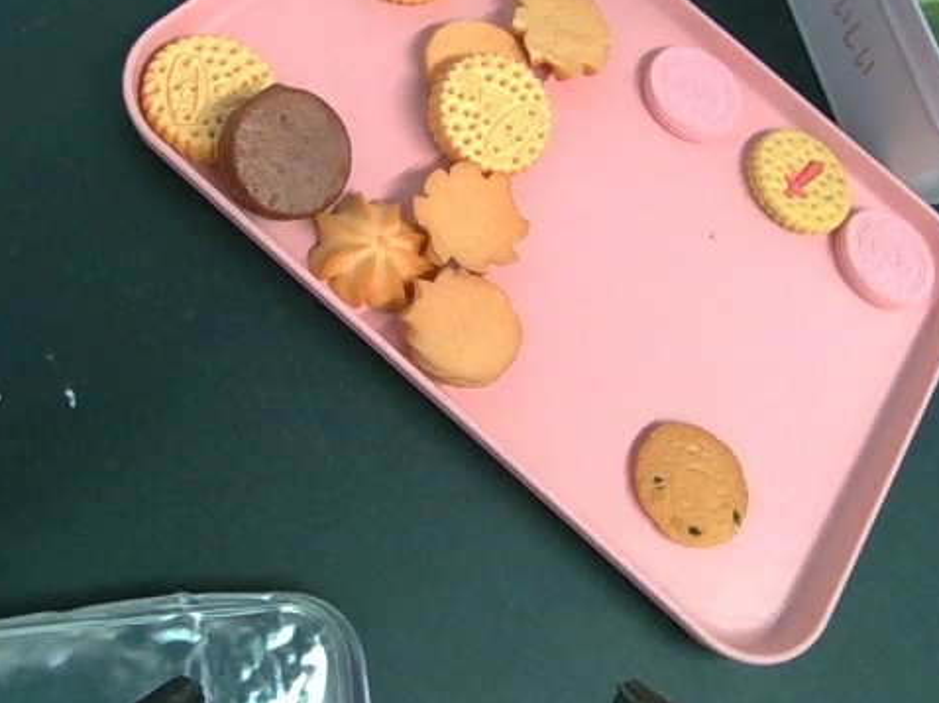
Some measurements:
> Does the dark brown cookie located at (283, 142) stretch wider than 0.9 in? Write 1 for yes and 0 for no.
1
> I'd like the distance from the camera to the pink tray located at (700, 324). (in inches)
12.8 in
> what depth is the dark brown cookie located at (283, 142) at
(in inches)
11.0 in
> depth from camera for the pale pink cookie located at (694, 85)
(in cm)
36.3 cm
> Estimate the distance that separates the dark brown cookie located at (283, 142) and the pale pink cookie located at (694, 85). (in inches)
7.3 in
